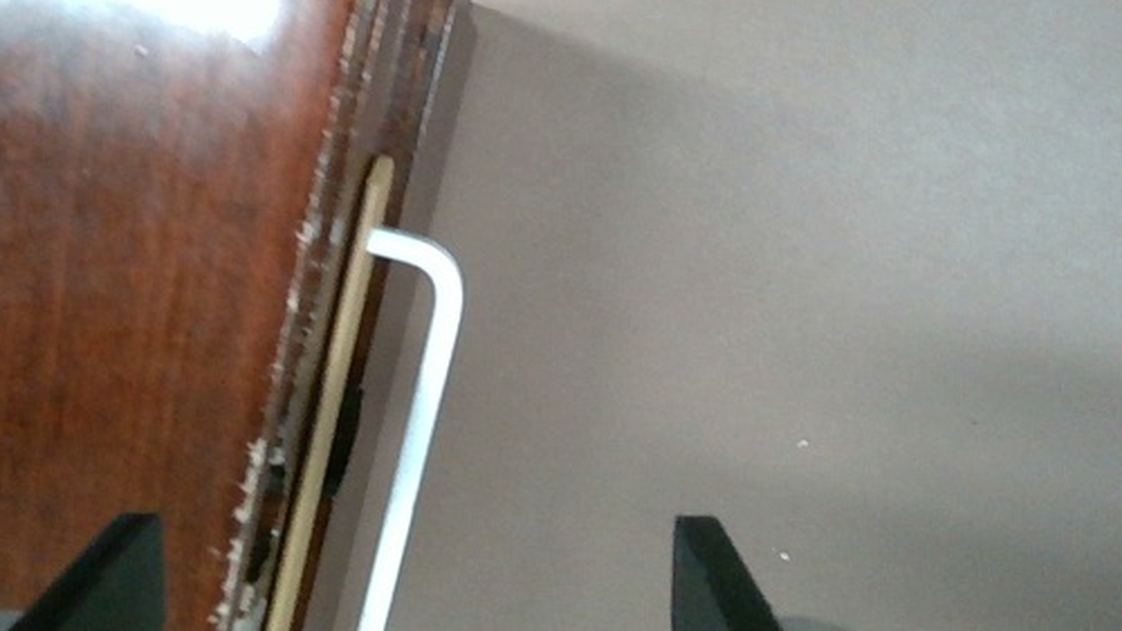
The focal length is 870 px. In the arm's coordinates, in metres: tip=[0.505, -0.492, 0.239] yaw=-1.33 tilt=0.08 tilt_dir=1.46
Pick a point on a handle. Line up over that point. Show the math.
Handle: at (414, 425)
Spot straight below the gripper: (490, 331)
Gap right in the image ≈ -0.014 m
Gap up in the image ≈ -0.001 m
Image right, in the arm's axes = (cos(yaw), sin(yaw)) = (cos(-1.33), sin(-1.33)) = (0.238, -0.971)
Image up, in the arm's axes = (-sin(yaw), cos(yaw)) = (0.971, 0.238)
Move = gap right × image right + gap up × image up = -0.014 × (0.238, -0.971) + (-0.001) × (0.971, 0.238) = (-0.004, 0.013) m
New position = tip + move = (0.505, -0.492) + (-0.004, 0.013) = (0.501, -0.479) m
Distance to move = √((-0.004)² + 0.013²) = 0.014 m
Lined up already (within 0.02 m)? 0.014 < 0.02, so yes
